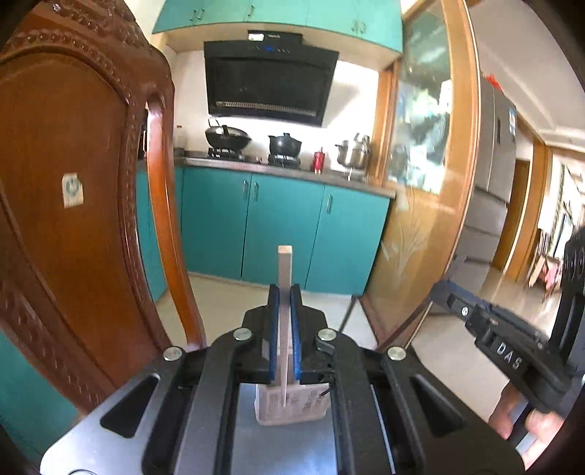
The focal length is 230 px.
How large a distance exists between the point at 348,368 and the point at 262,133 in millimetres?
1747

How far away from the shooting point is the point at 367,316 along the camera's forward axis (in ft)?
4.347

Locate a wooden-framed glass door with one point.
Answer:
(431, 205)

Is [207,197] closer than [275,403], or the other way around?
[275,403]

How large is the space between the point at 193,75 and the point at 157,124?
1765mm

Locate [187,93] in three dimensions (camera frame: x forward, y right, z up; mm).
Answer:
(1465, -789, 1174)

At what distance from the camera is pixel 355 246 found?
4.489ft

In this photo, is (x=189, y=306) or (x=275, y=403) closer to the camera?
(x=275, y=403)

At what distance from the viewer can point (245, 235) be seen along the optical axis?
1343 mm

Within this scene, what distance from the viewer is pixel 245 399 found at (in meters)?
0.348

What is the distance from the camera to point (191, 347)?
14.13 inches

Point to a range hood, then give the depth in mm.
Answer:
(271, 77), 1258 mm

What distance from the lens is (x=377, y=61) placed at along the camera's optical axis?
122.8 cm

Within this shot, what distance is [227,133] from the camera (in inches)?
48.51

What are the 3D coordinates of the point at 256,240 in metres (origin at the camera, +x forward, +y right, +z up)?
(1.354, -0.159, -0.028)

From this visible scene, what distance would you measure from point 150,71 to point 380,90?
1.870 meters

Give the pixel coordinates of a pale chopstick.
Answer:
[284, 270]

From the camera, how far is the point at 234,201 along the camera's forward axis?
1277 mm

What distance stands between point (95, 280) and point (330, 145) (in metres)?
1.764

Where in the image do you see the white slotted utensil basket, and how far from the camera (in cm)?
(293, 404), 27.6 cm

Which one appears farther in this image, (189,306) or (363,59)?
(363,59)
